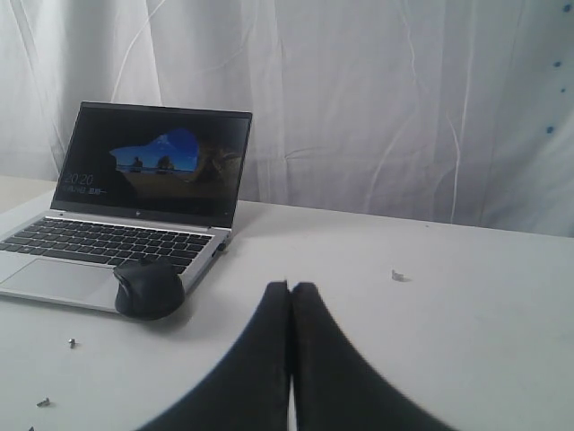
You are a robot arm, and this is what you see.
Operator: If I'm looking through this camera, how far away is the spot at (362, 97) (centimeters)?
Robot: 77.9cm.
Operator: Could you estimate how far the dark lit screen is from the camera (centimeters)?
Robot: 67.9cm.
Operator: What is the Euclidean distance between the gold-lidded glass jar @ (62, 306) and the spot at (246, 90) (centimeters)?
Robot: This image doesn't seem to have a gold-lidded glass jar in it.
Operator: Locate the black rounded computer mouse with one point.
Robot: (148, 287)
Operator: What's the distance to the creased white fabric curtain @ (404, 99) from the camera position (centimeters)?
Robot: 76.3cm.
